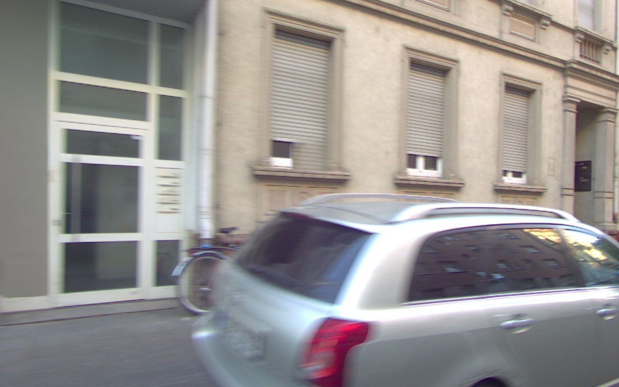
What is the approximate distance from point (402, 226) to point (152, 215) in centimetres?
412

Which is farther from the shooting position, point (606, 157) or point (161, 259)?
point (606, 157)

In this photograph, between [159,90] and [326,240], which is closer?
[326,240]

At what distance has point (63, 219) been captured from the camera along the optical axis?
4.96 metres

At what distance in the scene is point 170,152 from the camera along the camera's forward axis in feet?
21.3

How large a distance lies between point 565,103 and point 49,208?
32.4 ft

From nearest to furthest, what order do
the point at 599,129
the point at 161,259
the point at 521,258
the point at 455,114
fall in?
the point at 521,258, the point at 161,259, the point at 455,114, the point at 599,129

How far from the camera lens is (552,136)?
367 inches

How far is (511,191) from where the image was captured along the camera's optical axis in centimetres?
858

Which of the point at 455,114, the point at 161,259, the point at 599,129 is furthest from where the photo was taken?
the point at 599,129

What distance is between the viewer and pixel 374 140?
22.6ft

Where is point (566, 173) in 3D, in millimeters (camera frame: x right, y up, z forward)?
(5639, 429, 9414)

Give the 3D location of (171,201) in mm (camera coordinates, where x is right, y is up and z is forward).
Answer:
(-1816, -103, 5666)

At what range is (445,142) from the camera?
7.73 meters

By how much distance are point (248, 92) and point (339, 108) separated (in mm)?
1483

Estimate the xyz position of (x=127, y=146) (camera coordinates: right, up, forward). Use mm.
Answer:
(-2930, 724, 6969)

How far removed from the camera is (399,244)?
7.12 feet

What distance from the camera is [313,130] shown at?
6.53 meters

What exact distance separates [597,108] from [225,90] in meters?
9.24

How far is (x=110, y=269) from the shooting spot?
677 centimetres

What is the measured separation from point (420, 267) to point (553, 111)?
24.9 feet

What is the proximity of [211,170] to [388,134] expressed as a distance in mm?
3009

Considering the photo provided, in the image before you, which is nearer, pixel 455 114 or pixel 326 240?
pixel 326 240
